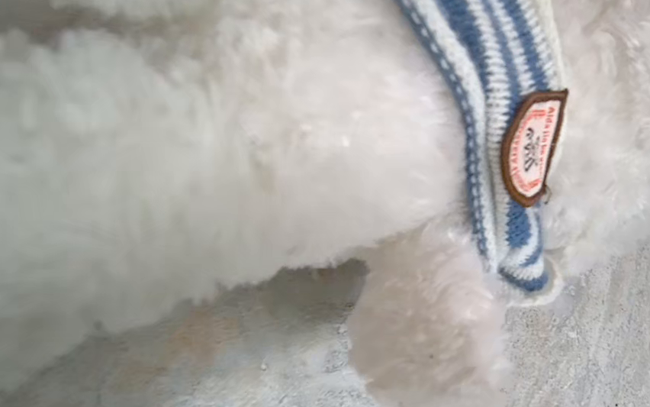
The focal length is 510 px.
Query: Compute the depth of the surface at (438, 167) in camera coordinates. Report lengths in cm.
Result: It's roughly 13.8 cm from the lens.
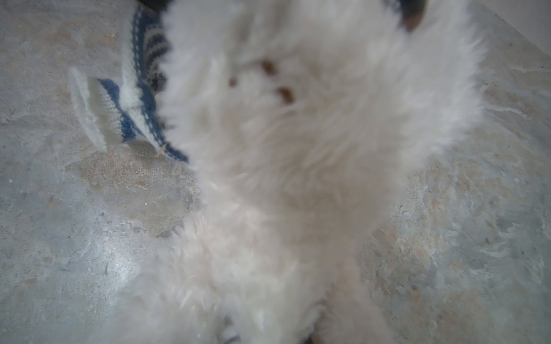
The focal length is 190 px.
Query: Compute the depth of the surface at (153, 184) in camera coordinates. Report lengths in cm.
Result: It's roughly 15.9 cm from the lens.
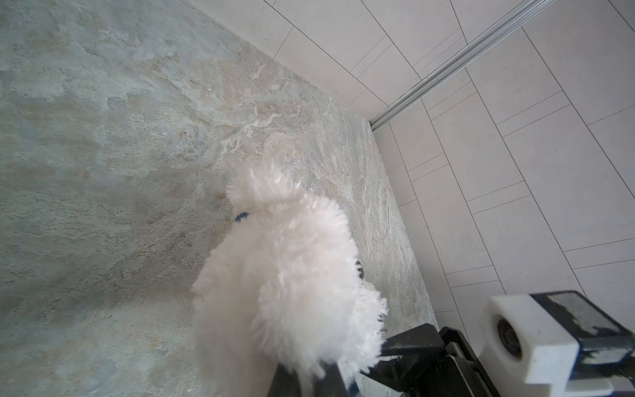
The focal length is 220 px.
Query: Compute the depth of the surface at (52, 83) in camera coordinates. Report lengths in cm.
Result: It's roughly 22.7 cm from the lens.
